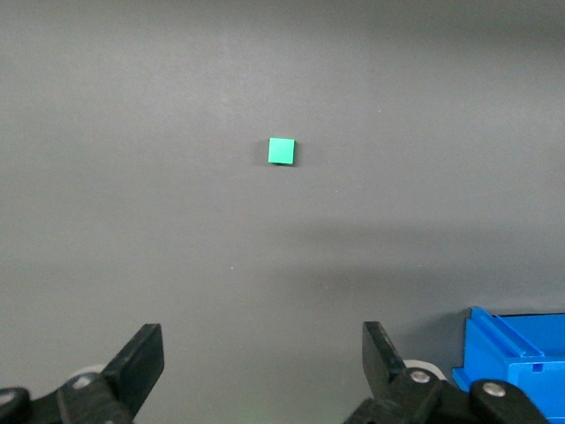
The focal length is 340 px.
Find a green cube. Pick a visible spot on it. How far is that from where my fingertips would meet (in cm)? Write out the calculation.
Where the fingertips would meet: at (263, 345), depth: about 16.4 cm
Green cube: at (281, 152), depth: about 49.8 cm
Forward = object depth - fingertip depth = 49.8 - 16.4 = 33.4 cm
Right of the fingertips: about 0.4 cm
Down from the fingertips: about -15.4 cm
Distance = sqrt(forward^2 + right^2 + down^2) = sqrt(33.4^2 + 0.4^2 + (-15.4)^2) = 36.8 cm
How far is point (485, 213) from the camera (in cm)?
54.0
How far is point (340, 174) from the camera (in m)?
0.53
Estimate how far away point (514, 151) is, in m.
0.52
